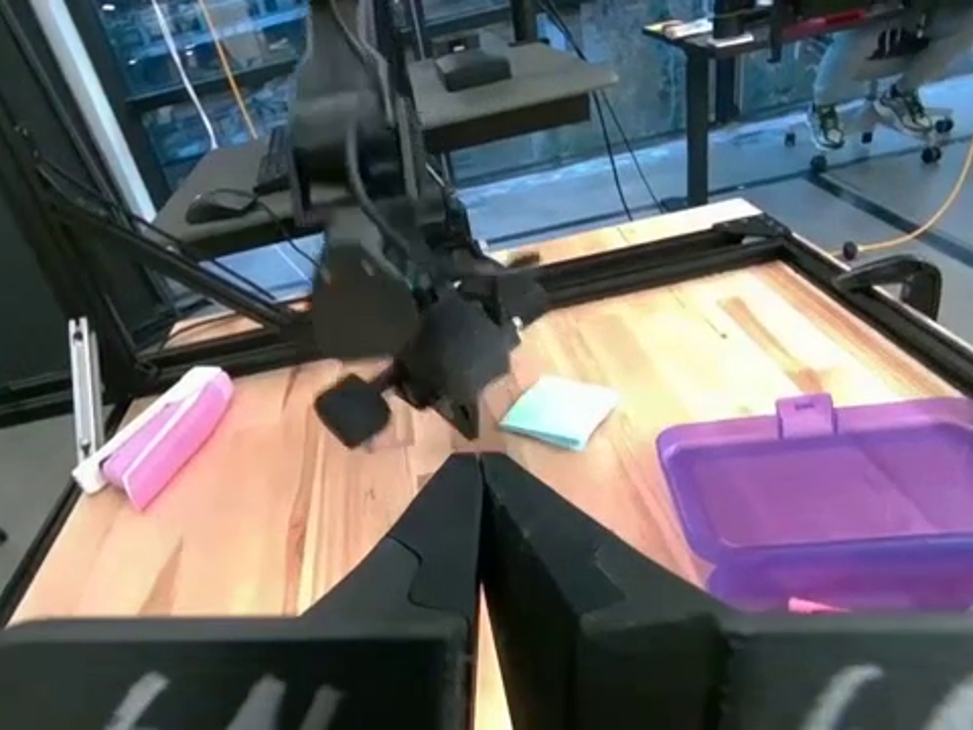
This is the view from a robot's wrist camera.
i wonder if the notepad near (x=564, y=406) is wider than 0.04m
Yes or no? yes
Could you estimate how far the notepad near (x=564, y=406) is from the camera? The depth is 55.5cm.
